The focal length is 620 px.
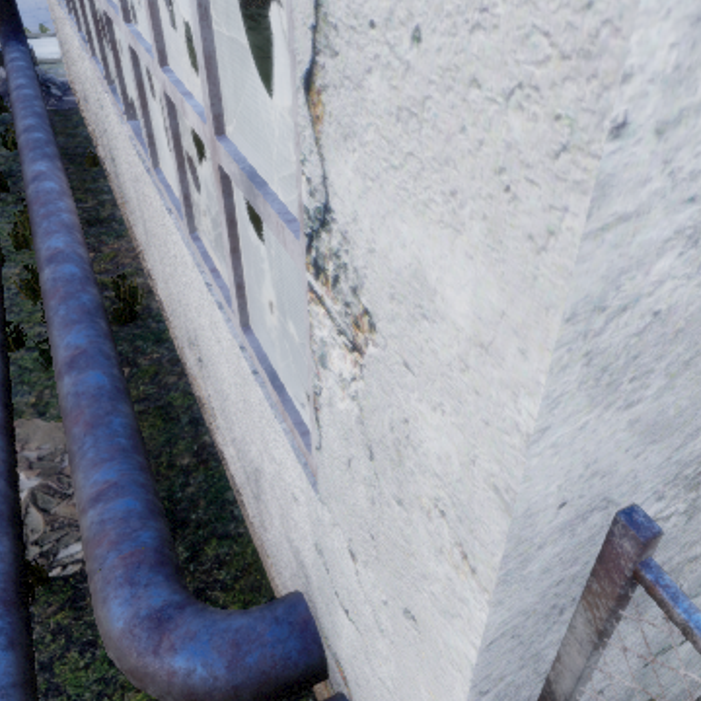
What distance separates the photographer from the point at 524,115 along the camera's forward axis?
3.09ft

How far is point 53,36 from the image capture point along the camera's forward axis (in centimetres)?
2026

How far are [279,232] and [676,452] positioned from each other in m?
1.67

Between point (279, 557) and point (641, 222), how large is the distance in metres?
4.29

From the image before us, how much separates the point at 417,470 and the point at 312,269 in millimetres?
793

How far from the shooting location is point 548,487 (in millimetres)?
1327

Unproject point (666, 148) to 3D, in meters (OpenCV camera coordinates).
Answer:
(0.47, -0.30, 0.87)

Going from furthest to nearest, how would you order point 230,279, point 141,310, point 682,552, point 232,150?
point 141,310
point 230,279
point 232,150
point 682,552

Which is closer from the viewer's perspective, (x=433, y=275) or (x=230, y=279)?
(x=433, y=275)

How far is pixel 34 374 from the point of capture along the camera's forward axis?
786 centimetres

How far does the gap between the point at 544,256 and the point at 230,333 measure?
10.6ft

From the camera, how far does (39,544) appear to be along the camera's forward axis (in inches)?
237

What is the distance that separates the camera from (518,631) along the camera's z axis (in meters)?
1.77

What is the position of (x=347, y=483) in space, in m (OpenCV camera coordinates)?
(0.00, 0.52, 2.47)

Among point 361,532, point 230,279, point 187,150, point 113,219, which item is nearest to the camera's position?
point 361,532

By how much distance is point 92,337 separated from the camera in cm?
633

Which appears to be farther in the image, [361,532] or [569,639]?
[361,532]

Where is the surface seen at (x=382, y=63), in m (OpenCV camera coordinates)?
(0.07, -0.62, 1.31)

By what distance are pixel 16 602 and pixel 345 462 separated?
3.14 m

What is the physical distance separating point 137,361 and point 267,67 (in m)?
3.89

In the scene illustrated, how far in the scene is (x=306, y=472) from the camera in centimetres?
315

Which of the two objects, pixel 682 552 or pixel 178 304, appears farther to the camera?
pixel 178 304

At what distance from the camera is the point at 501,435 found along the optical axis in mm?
1277
